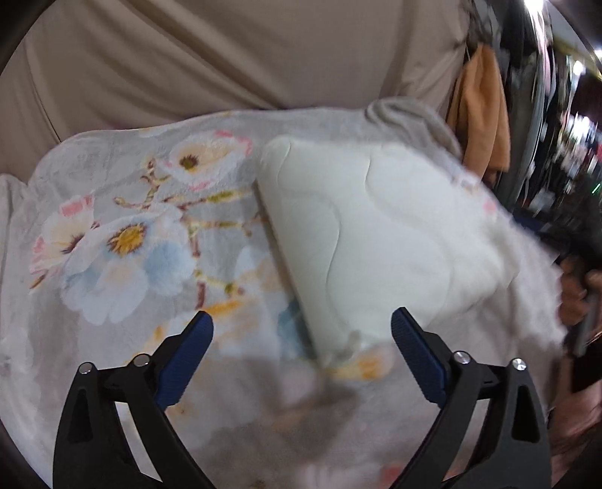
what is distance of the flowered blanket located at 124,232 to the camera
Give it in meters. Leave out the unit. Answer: 0.272
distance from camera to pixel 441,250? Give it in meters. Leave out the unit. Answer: 0.177
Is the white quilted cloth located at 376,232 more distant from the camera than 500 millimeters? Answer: Nope
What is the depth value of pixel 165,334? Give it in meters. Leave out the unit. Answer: 0.189
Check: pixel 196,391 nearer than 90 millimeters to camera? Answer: Nope
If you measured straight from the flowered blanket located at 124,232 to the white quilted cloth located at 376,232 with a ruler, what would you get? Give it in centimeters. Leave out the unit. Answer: 33.5
